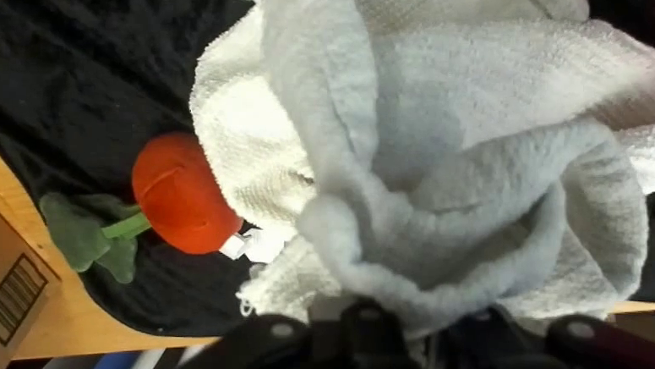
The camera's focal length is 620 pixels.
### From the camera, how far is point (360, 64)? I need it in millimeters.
Looks like 147 mm.

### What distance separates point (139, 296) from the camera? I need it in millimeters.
I'd estimate 549 mm.

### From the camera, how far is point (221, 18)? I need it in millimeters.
About 376 mm.

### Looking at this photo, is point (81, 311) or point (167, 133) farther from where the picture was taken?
Point (81, 311) is further.

